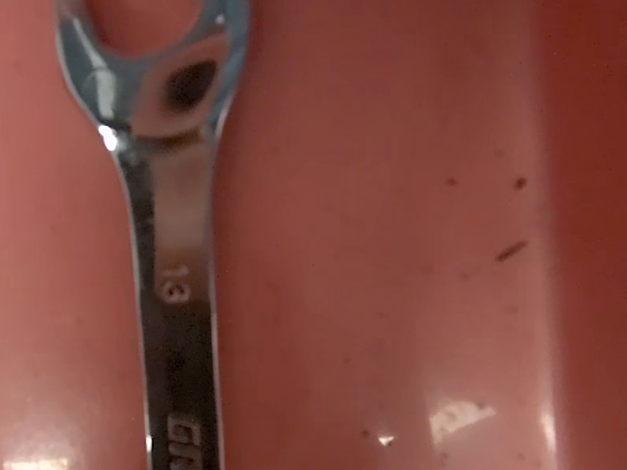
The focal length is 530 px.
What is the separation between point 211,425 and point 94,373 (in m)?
0.02

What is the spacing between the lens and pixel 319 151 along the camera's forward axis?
0.08 meters

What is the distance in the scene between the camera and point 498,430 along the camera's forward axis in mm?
94

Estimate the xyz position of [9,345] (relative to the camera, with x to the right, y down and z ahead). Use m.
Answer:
(-0.048, 0.016, 0.075)

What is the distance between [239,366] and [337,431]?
1.9cm

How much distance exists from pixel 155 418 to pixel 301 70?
0.05 metres

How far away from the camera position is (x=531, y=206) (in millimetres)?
87

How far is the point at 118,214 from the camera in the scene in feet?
0.25

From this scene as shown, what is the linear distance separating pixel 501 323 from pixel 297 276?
0.03m

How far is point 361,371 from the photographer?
0.287 feet

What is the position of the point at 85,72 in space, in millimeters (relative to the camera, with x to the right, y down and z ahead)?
(-30, -20, 68)

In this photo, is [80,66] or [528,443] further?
[528,443]

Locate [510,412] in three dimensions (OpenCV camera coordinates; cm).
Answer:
(3.0, 2.7, 9.3)

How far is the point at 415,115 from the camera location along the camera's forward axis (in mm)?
81

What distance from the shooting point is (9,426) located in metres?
0.08

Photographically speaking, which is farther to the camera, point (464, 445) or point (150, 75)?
point (464, 445)

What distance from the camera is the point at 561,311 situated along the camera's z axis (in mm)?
91

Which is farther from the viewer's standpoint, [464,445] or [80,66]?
[464,445]

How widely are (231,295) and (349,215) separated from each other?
0.81 inches

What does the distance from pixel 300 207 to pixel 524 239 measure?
33 millimetres

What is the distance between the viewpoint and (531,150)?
0.279 feet
